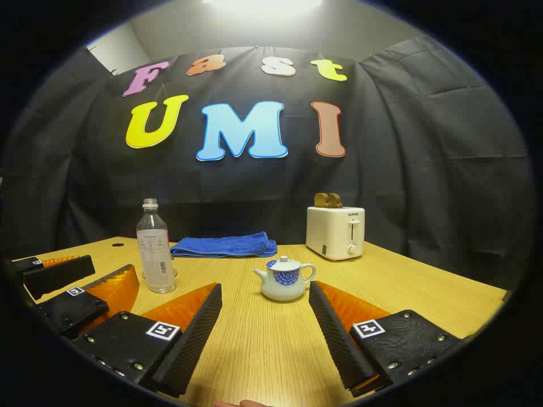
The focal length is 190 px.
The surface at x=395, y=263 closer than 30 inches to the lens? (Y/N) Y
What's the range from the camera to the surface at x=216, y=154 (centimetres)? 65.2 centimetres
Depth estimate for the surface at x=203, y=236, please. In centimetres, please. 66.9 centimetres
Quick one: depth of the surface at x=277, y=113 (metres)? 0.685 metres
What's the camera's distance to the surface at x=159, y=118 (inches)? 24.0 inches
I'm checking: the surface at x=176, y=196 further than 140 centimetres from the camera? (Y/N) N
